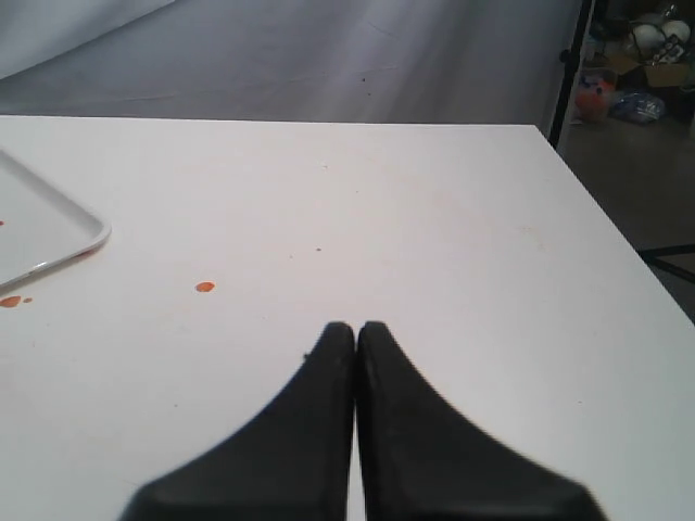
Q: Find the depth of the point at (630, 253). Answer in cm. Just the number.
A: 48.7
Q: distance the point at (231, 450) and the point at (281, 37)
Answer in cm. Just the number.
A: 117.5
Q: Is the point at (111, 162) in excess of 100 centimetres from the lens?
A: no
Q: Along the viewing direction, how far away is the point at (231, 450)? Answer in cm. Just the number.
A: 6.6
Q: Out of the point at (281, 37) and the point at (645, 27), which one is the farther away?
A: point at (645, 27)
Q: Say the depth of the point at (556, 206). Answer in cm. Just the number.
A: 55.2
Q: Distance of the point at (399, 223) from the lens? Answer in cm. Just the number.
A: 51.1
